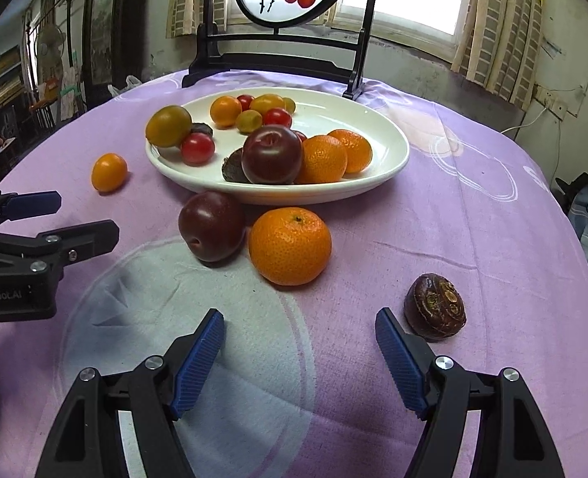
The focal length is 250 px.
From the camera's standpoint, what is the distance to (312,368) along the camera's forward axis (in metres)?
0.113

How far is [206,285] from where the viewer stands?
0.140 m

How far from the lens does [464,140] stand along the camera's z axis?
32.6 cm

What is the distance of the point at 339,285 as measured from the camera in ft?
0.483

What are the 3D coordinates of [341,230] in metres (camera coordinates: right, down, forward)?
(0.034, -0.006, 0.177)

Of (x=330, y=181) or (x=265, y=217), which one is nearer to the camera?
(x=265, y=217)

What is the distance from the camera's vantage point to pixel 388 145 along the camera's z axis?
0.778 feet

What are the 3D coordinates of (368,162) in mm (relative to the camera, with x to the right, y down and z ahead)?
(62, -64, 198)

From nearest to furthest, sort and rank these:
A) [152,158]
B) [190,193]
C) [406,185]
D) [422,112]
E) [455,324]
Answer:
[455,324], [152,158], [190,193], [406,185], [422,112]

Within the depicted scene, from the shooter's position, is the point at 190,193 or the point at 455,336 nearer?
the point at 455,336

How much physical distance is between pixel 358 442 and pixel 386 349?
48 mm

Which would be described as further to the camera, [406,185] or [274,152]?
[406,185]

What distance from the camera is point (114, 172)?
181 mm

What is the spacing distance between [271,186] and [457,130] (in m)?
0.397

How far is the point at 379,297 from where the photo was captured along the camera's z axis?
0.144 m

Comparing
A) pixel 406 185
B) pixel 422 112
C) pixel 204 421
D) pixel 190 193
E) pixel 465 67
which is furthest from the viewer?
pixel 465 67

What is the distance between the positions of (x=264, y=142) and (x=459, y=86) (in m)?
1.053

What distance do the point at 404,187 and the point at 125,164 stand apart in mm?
266

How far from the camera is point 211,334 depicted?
102mm

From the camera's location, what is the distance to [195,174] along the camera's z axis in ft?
0.653

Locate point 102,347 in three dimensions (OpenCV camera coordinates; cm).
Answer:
(-10.9, 6.0, 10.3)

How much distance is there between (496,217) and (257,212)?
0.803 feet

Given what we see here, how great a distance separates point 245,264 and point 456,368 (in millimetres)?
125
